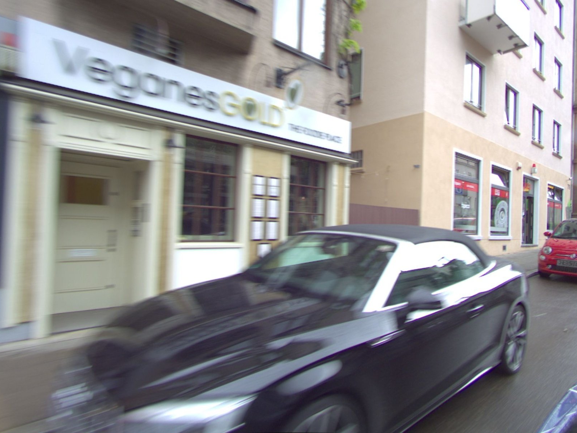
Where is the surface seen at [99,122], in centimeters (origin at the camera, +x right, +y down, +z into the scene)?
(-232, -111, 441)

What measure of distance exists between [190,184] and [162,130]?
7.74 meters

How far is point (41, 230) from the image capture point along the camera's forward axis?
187 inches

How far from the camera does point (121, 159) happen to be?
5.35m

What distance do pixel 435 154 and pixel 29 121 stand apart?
8865mm

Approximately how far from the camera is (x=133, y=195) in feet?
18.0

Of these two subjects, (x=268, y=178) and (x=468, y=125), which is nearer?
(x=268, y=178)

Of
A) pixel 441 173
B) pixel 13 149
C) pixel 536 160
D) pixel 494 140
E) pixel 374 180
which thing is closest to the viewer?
pixel 13 149

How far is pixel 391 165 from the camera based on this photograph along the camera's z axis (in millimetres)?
10069

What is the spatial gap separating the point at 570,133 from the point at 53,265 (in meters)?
23.0

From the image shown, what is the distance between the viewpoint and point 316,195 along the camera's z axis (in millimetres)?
7619

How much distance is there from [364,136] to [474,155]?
3651 millimetres

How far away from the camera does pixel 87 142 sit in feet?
14.3

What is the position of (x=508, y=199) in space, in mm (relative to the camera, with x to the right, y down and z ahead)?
(8414, -622, 13576)

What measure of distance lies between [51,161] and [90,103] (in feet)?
2.58

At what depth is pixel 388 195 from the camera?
1011 cm

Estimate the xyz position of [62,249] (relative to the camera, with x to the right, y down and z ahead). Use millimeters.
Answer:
(-3107, 435, 4979)

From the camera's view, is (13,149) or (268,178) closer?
(13,149)

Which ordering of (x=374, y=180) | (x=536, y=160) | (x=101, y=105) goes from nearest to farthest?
(x=101, y=105) → (x=374, y=180) → (x=536, y=160)

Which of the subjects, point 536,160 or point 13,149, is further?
point 536,160

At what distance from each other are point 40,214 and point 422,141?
8425 millimetres

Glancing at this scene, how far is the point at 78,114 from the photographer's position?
4.28 meters

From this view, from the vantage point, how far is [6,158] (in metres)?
3.81
